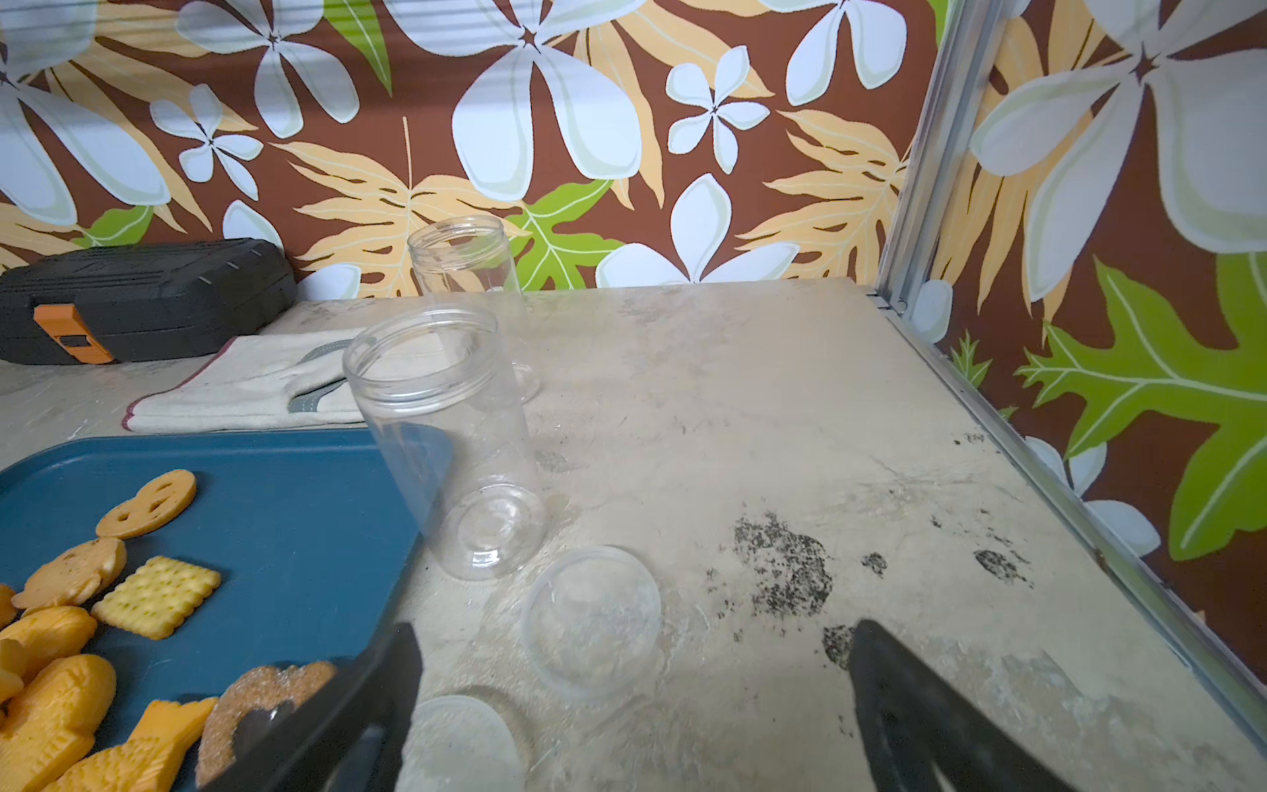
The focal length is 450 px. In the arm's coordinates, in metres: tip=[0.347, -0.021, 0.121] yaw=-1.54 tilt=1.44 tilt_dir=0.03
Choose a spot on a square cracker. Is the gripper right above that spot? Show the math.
Square cracker: at (152, 603)
Spot straight below the gripper: below the image
Error right in the image ≈ -0.242 m
Error up in the image ≈ 0.074 m
Image right, in the arm's axes = (cos(yaw), sin(yaw)) = (cos(-1.54), sin(-1.54)) = (0.031, -1.000)
Image up, in the arm's axes = (-sin(yaw), cos(yaw)) = (1.000, 0.031)
Move = error right * image right + error up * image up = -0.242 * (0.031, -1.000) + 0.074 * (1.000, 0.031) = (0.066, 0.244) m
New position = tip + move = (0.347, -0.021) + (0.066, 0.244) = (0.413, 0.223) m
Length of the move = sqrt(0.066^2 + 0.244^2) = 0.253 m
Lined up (within 0.02 m)? 0.253 >= 0.02, so no
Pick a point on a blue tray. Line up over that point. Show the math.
Blue tray: at (297, 521)
Spot straight below the gripper: below the image
Error right in the image ≈ -0.206 m
Error up in the image ≈ 0.127 m
Image right, in the arm's axes = (cos(yaw), sin(yaw)) = (cos(-1.54), sin(-1.54)) = (0.031, -1.000)
Image up, in the arm's axes = (-sin(yaw), cos(yaw)) = (1.000, 0.031)
Move = error right * image right + error up * image up = -0.206 * (0.031, -1.000) + 0.127 * (1.000, 0.031) = (0.121, 0.210) m
New position = tip + move = (0.347, -0.021) + (0.121, 0.210) = (0.468, 0.189) m
Length of the move = sqrt(0.121^2 + 0.210^2) = 0.242 m
Already lined up (within 0.02 m)? 0.242 >= 0.02, so no
